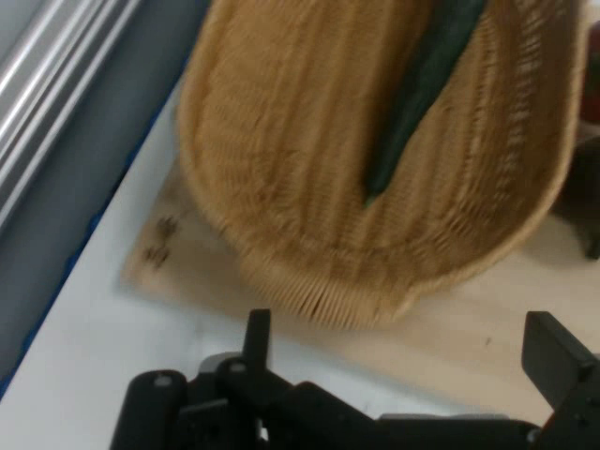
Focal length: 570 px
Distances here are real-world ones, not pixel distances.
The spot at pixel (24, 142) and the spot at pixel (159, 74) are 13.6 cm apart.
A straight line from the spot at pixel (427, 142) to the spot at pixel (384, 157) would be 4.4 cm long.
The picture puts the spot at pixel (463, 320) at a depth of 41.2 cm.
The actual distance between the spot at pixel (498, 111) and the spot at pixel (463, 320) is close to 16.7 cm.
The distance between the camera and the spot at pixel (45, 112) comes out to 45.0 cm.
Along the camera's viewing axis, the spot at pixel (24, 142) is 44.0 cm out.
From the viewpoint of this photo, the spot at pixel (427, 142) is 45.2 cm away.
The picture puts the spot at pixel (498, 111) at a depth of 44.9 cm.
